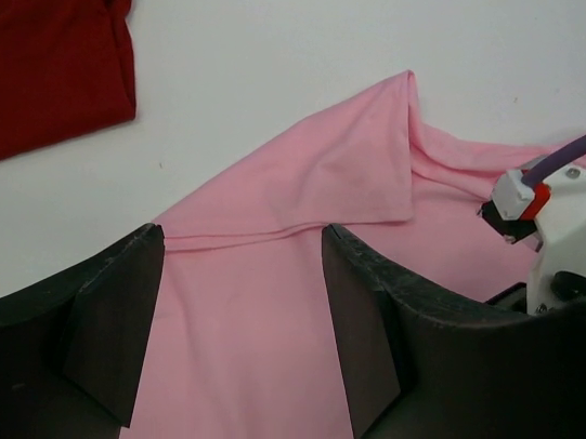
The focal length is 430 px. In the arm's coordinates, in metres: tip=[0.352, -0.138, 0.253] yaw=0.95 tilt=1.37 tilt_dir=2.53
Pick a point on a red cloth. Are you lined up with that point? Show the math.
Red cloth: at (20, 68)
Spot straight below the gripper: (269, 330)
Gap right in the picture ≈ -0.263 m
Gap up in the picture ≈ 0.268 m
Picture right, in the arm's axes = (cos(yaw), sin(yaw)) = (cos(0.95), sin(0.95)) = (0.582, 0.813)
Picture up, in the arm's axes = (-sin(yaw), cos(yaw)) = (-0.813, 0.582)
Move = gap right × picture right + gap up × picture up = -0.263 × (0.582, 0.813) + 0.268 × (-0.813, 0.582) = (-0.371, -0.058) m
Target = tip + move = (0.352, -0.138) + (-0.371, -0.058) = (-0.019, -0.196) m
Length of the move = √((-0.371)² + (-0.058)²) = 0.376 m
Lined up (within 0.02 m)? 0.376 ≥ 0.02, so no
